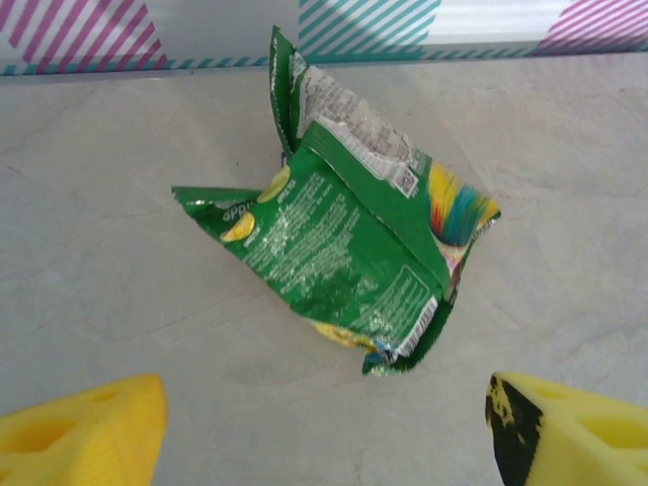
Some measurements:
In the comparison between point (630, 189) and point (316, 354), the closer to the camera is point (316, 354).
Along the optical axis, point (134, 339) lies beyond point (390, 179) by 0.031 metres.
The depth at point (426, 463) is 0.200 metres.
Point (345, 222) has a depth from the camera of 0.161 metres.
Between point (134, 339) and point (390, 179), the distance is 0.152 metres.
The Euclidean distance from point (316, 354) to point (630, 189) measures 0.225 metres.
